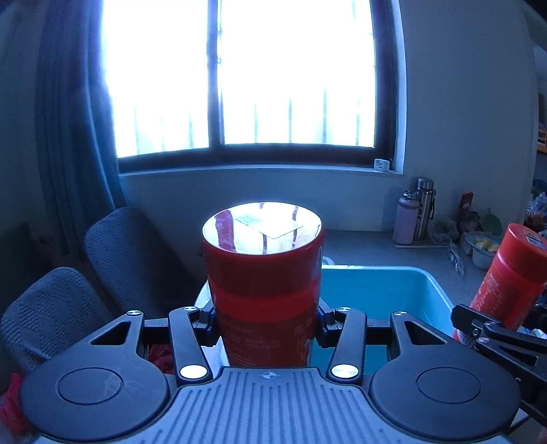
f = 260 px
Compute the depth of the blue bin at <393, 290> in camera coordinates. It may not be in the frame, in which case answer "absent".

Looks like 39.8 cm.

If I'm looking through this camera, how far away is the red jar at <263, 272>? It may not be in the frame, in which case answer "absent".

Depth: 8.2 cm.

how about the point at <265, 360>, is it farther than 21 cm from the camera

No.

